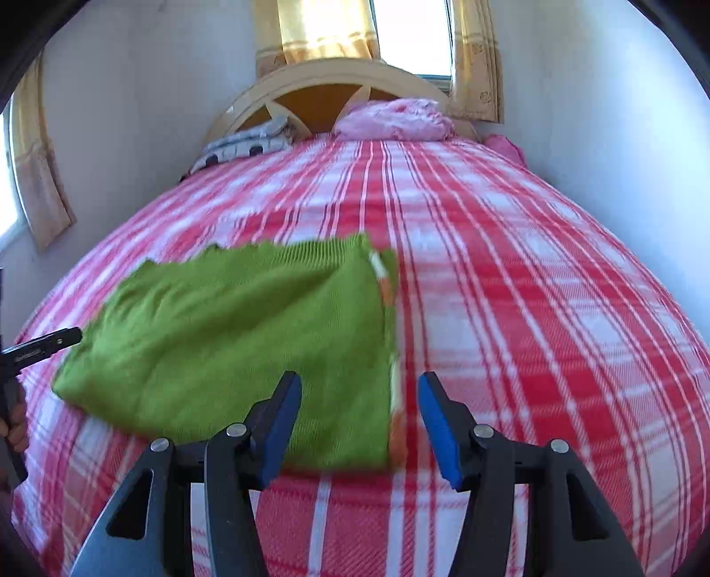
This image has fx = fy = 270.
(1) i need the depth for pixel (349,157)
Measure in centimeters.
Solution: Estimated at 77.0cm.
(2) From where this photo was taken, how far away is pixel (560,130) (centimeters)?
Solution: Somewhere near 116.0cm.
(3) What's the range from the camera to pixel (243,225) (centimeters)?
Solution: The depth is 42.1cm.
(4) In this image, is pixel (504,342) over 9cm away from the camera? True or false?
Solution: True.
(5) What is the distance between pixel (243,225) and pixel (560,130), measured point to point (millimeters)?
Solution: I'd say 2023mm.
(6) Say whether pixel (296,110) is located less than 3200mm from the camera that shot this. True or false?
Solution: True.
